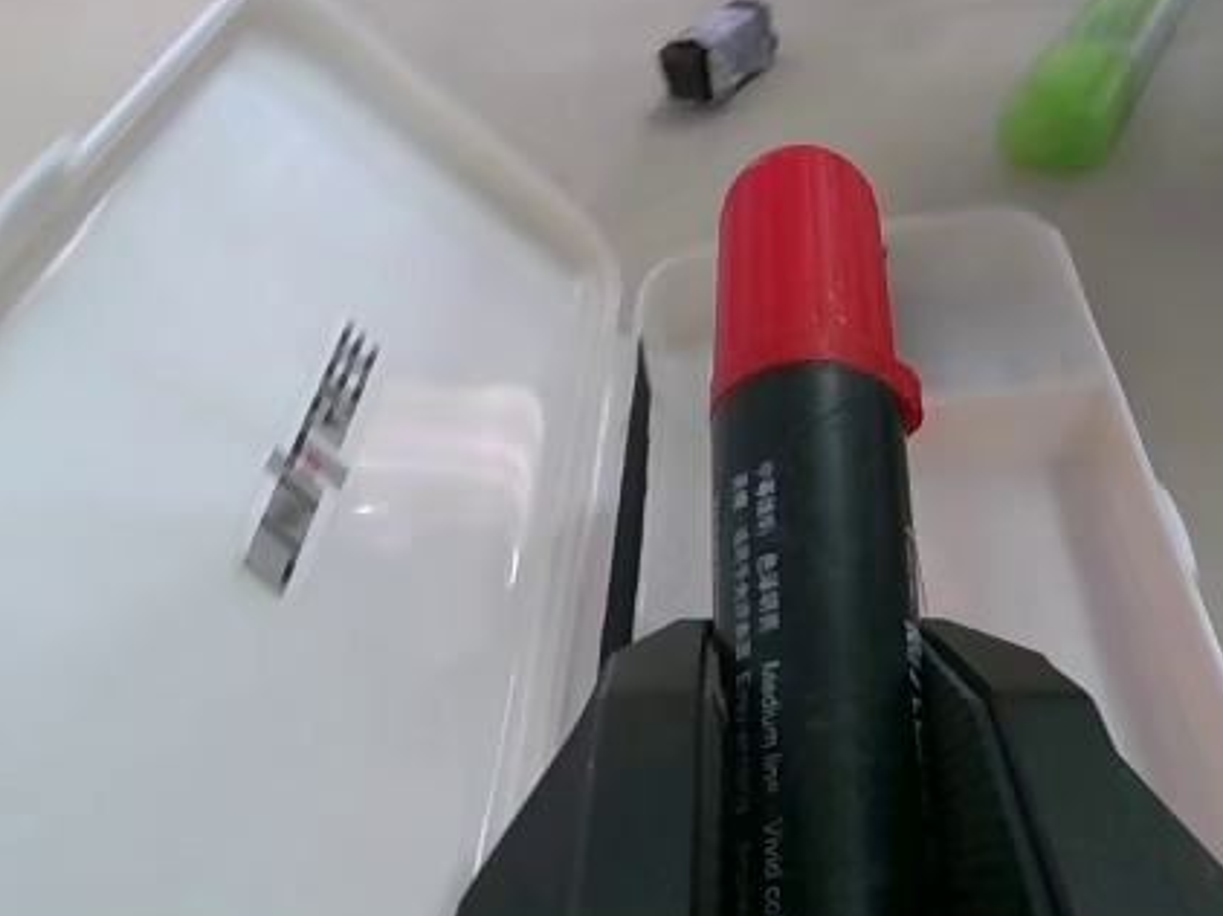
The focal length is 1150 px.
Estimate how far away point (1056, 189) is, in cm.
26.8
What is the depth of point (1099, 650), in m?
0.171
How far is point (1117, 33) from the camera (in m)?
0.294
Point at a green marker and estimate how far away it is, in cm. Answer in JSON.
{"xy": [1067, 111], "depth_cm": 26.9}
